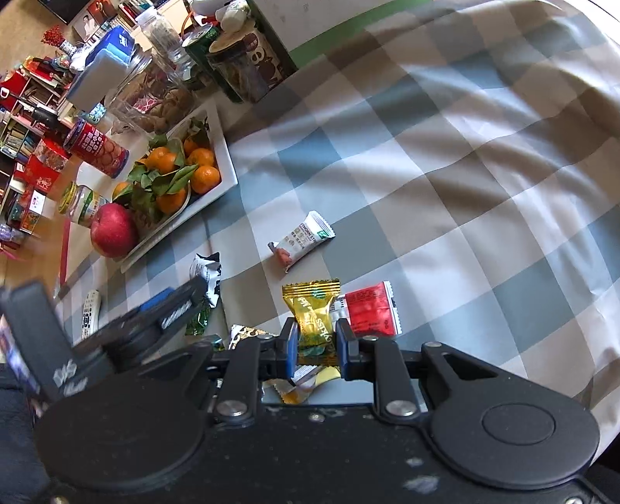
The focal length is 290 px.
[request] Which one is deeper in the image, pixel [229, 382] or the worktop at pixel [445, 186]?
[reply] the worktop at pixel [445, 186]
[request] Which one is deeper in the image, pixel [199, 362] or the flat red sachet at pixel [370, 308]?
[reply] the flat red sachet at pixel [370, 308]
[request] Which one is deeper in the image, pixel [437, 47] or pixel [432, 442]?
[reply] pixel [437, 47]
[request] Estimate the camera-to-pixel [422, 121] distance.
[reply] about 27.8 cm
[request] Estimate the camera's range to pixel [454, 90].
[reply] about 26.2 cm
